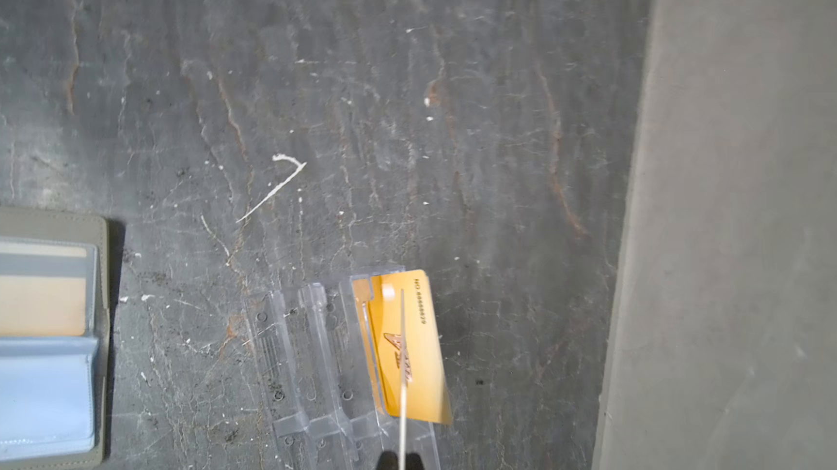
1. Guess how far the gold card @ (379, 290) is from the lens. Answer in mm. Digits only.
194
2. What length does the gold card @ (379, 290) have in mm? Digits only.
82
